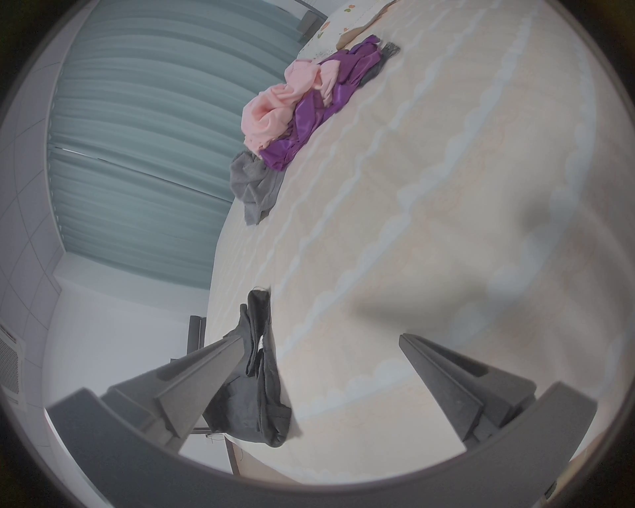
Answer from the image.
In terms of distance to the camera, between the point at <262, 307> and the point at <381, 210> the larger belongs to the point at <262, 307>.
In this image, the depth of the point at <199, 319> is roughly 2.11 m.
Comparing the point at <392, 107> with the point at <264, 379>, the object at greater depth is the point at <264, 379>.
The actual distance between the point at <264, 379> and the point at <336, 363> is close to 0.12 m.
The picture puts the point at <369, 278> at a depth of 0.12 m.
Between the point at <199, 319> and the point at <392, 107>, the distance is 2.88 m.
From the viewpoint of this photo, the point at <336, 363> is 0.12 m away.
